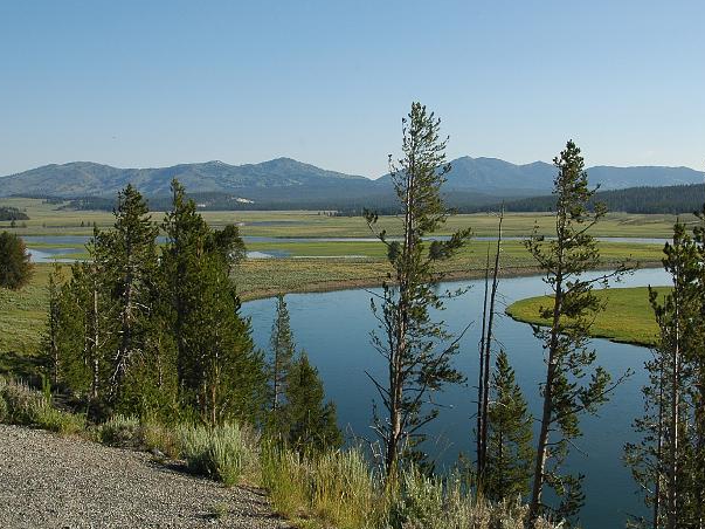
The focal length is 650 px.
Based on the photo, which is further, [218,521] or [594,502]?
[594,502]

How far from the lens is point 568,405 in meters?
21.5

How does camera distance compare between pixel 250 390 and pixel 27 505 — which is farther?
pixel 250 390

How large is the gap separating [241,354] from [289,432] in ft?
18.4

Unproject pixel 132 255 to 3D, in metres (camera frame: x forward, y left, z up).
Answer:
(32.10, 10.76, 0.43)

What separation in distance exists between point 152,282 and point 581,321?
22.4 metres

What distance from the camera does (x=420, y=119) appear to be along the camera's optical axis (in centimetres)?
2346

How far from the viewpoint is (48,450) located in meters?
11.1

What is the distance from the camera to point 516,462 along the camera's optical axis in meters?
31.2

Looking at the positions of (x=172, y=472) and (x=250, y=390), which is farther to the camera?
(x=250, y=390)

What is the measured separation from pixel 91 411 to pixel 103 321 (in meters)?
10.1

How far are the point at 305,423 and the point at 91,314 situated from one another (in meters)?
15.4

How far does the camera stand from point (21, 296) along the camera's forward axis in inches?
3074

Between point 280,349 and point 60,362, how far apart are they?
13252 millimetres

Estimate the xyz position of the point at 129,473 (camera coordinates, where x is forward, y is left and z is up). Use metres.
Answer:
(10.28, 3.50, -3.28)

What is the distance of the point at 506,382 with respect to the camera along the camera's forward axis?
2831 cm

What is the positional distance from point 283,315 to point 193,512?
30997mm

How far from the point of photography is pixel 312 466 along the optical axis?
35.4 ft

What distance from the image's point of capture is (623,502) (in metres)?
28.3

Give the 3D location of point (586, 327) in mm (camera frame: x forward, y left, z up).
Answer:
(21494, -7774, -2081)

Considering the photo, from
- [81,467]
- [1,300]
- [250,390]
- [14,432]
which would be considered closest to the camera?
[81,467]

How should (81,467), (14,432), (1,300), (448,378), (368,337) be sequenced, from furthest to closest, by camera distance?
(1,300)
(368,337)
(448,378)
(14,432)
(81,467)

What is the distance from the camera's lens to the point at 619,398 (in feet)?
135
